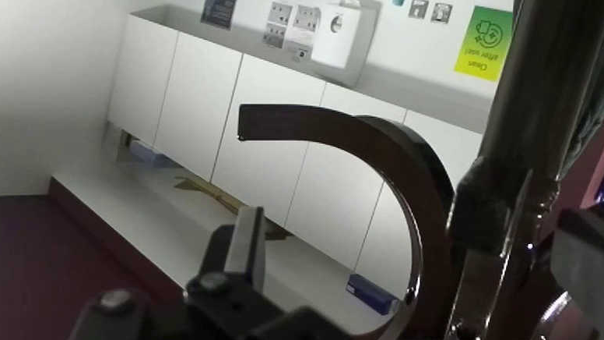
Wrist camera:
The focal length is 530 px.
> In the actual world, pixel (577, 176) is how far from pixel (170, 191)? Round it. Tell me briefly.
The vector from pixel (577, 176) to pixel (170, 191) has a length of 8 ft.
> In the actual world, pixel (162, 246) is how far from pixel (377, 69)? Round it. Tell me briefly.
The vector from pixel (162, 246) to pixel (377, 69) has a length of 5 ft.
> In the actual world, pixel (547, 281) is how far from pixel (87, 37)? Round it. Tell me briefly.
The vector from pixel (547, 281) to pixel (87, 37) has a length of 12 ft.
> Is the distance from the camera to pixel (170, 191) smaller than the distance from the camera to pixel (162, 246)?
No.
